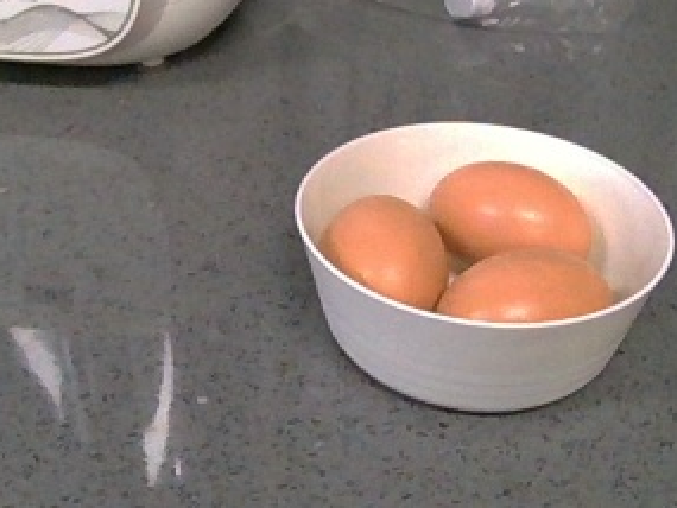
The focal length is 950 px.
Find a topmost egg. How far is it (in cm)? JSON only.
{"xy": [490, 205], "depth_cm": 32.4}
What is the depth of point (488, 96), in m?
0.488
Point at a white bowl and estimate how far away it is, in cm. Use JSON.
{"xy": [454, 364], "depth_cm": 27.0}
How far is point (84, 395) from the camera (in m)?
0.299
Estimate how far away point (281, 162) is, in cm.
42.7
